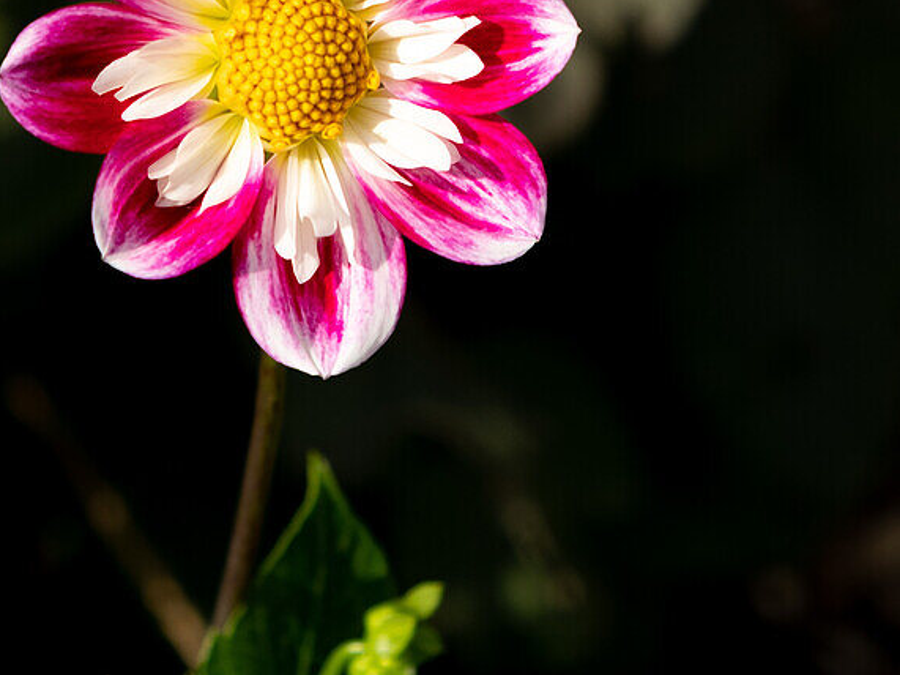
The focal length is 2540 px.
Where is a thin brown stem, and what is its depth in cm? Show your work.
Position in the image: (251, 491)
Opposite edges: (221, 630), (276, 361)
Apparent size = √((276 - 221)² + (630 - 361)²) = 275 px
Physical size ≈ 4.4 cm
Depth = focal length · physical size / apparent size = 2540 · 4.4 / 275 = 40.6 cm
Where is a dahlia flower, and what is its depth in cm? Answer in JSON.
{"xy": [297, 67], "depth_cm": 40.7}
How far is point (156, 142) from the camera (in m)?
0.41
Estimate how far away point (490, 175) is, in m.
0.41
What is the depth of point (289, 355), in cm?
38.7
